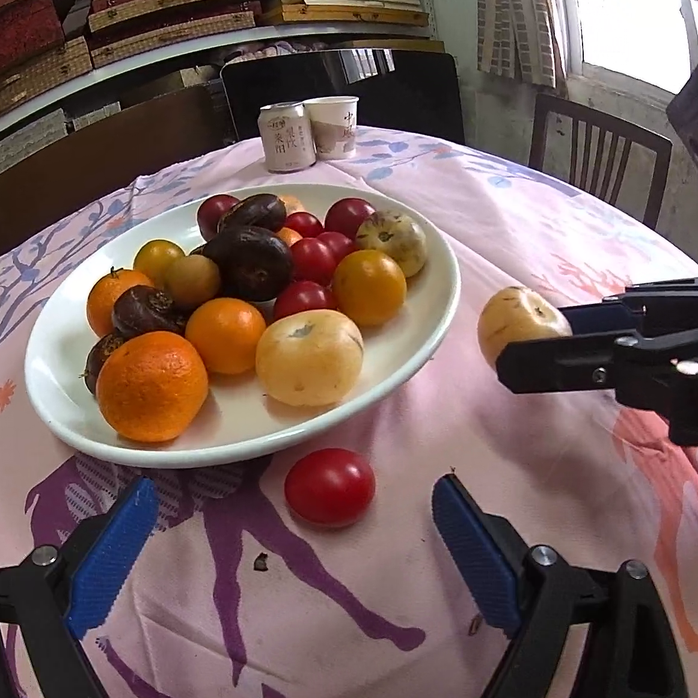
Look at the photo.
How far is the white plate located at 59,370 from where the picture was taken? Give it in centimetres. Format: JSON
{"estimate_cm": 18.2}
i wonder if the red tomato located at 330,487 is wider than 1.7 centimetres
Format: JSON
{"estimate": true}
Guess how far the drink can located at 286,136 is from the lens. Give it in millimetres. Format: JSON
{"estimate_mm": 380}
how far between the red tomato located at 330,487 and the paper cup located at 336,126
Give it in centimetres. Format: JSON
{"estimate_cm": 44.9}
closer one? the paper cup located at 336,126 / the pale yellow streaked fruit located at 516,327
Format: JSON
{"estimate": "pale yellow streaked fruit"}
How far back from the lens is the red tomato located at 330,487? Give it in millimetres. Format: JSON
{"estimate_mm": 116}
